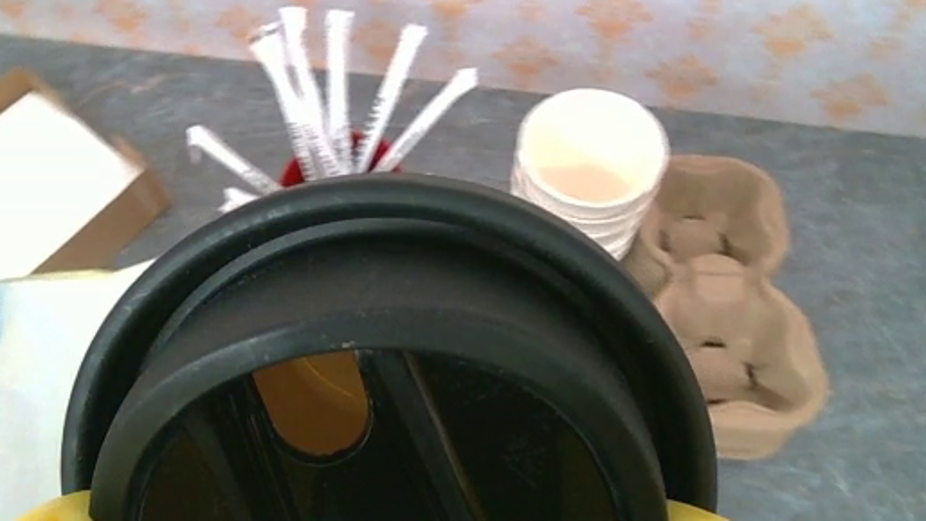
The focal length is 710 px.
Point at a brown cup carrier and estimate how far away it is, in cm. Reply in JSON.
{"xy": [705, 256], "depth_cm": 48.9}
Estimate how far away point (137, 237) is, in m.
0.646
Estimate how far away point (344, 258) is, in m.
0.086
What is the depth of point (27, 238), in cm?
61.9
